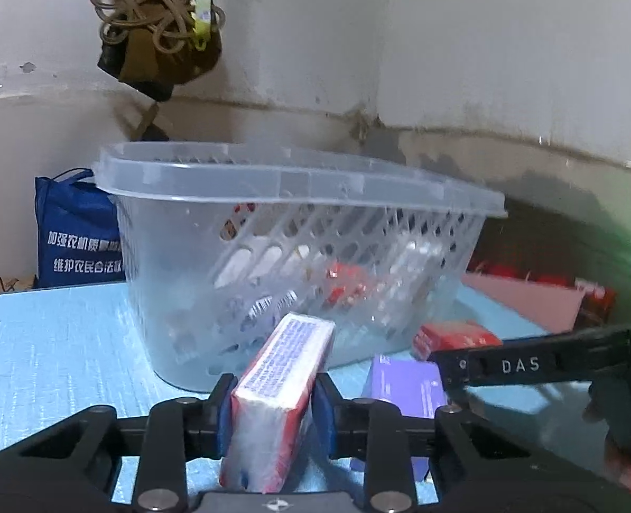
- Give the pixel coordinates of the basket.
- (295,193)
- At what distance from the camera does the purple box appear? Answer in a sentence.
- The purple box appears at a camera distance of 176 mm.
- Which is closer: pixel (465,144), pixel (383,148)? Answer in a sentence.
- Between pixel (465,144) and pixel (383,148), the one more in the foreground is pixel (465,144).
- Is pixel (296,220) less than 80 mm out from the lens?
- no
